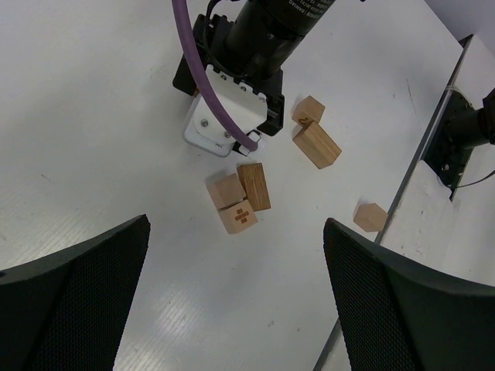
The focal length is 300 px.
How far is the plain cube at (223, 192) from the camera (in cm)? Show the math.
Actual span ≈ 3.7 cm
Opposite edges: (212, 198), (241, 185)
Span in pixels = √((241 − 212)² + (198 − 185)²) = 32 px
Distance from the camera = focal length × actual span / span in pixels = 300 × 3.7 / 32 = 34.7 cm
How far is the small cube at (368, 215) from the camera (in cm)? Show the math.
Actual span ≈ 4.3 cm
Opposite edges: (359, 208), (383, 227)
Span in pixels = √((383 − 359)² + (227 − 208)²) = 31 px
Distance from the camera = focal length × actual span / span in pixels = 300 × 4.3 / 31 = 41.6 cm
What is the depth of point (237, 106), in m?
0.23
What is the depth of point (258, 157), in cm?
40.3
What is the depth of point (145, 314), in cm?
31.5
